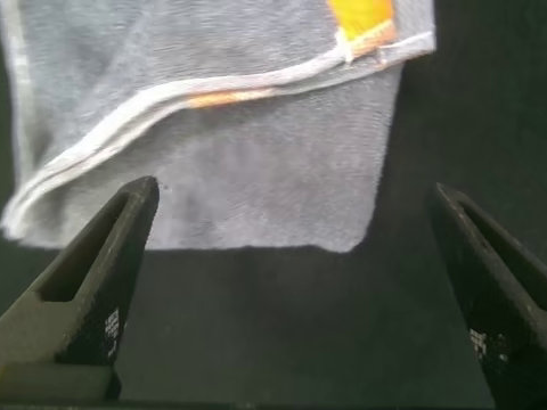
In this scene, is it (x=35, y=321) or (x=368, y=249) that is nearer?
(x=35, y=321)

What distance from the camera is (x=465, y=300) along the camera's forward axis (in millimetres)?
104

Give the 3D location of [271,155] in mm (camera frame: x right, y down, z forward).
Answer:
(-1, -21, 159)

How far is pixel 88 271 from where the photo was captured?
0.284 ft

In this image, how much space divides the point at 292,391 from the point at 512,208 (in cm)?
16.4

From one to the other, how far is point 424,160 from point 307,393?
15.1 cm

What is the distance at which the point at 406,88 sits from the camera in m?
0.20

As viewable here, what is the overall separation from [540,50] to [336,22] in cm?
13.1

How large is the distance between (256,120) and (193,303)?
11.1 cm

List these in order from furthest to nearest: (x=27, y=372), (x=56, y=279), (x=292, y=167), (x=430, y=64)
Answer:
(x=430, y=64)
(x=292, y=167)
(x=56, y=279)
(x=27, y=372)

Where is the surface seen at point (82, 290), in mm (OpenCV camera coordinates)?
(-41, 18, 77)

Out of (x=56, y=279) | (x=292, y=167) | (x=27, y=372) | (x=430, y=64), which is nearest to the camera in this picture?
(x=27, y=372)

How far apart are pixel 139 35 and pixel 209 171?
0.204 ft

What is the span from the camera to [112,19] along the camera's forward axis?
158 millimetres

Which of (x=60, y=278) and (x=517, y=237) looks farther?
(x=517, y=237)

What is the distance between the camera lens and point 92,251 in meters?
0.09

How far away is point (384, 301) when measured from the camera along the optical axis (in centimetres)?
21.4

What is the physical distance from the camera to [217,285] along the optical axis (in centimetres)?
20.5

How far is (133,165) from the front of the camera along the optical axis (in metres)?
0.15

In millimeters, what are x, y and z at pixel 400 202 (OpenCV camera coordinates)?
(70, -1, 206)

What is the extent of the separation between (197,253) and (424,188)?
5.10 inches

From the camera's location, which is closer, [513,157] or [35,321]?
[35,321]

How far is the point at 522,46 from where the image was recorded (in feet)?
0.65
